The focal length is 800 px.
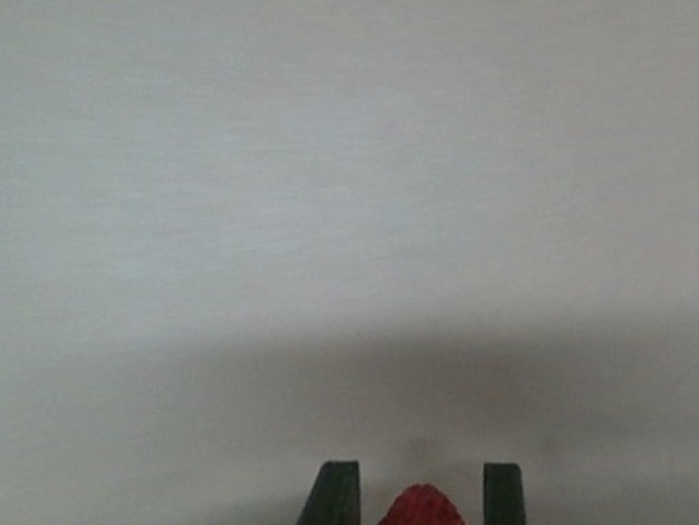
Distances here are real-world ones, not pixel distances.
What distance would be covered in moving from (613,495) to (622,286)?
5.5 centimetres

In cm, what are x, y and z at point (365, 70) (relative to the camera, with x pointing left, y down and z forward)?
(-0.4, -5.0, 20.8)

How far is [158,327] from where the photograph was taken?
21.0 centimetres

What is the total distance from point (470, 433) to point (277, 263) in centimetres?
6.6

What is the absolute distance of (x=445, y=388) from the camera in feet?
0.677

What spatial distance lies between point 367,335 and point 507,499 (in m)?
0.071

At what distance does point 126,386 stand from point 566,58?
14.2 cm

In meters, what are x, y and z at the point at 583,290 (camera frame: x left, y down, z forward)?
(-0.062, 0.007, 0.205)

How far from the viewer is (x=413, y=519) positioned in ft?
0.521

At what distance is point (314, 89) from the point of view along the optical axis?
0.208 metres

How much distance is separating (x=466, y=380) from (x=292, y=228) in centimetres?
6.0

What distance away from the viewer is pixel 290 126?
20.9 centimetres

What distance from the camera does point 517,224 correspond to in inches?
8.10

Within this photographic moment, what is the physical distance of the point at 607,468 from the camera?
0.204m

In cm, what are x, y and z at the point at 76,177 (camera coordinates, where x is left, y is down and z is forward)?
(6.8, -2.2, 21.1)

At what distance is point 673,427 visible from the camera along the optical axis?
0.203 m

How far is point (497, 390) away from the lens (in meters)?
0.206

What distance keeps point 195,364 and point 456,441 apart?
6.9 centimetres
